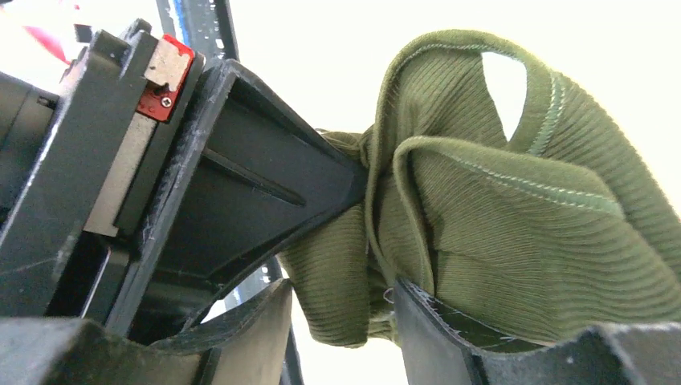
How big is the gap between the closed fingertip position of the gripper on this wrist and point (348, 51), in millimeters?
97

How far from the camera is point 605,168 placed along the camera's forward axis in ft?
0.267

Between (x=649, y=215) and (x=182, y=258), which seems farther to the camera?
(x=182, y=258)

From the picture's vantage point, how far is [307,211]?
4.90 inches

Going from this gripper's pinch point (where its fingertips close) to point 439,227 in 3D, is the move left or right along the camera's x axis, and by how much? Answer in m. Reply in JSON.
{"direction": "right", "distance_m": 0.034}

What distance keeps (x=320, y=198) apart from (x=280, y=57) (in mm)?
101

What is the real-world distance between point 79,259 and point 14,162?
0.98 inches

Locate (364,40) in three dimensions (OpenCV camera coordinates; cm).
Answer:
(0.7, -6.2, 13.8)

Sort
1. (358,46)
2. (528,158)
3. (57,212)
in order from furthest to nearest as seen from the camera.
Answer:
(358,46) > (528,158) > (57,212)

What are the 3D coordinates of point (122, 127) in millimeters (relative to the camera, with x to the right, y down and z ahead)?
(-46, -14, 71)

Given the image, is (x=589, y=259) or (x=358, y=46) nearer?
(x=589, y=259)

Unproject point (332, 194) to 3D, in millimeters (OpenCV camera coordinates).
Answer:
(-5, -1, 128)

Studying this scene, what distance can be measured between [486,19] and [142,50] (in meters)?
0.090

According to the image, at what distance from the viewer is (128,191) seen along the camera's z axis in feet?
0.250

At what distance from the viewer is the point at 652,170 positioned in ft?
0.260

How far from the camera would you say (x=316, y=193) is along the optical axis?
0.125 m

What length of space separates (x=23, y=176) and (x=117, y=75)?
27mm

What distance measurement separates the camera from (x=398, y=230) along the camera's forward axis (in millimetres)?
130

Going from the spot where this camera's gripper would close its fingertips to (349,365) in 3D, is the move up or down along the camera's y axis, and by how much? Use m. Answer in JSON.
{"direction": "down", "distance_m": 0.066}

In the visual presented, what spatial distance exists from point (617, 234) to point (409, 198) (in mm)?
58

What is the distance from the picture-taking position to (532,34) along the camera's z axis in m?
0.092

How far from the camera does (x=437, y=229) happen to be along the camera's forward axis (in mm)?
118

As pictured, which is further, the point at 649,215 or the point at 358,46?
the point at 358,46

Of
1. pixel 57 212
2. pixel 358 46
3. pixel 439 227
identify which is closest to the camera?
pixel 57 212

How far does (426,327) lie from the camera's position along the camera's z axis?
86 mm

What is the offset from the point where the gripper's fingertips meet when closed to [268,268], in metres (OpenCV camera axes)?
(-0.058, 0.019, 0.121)
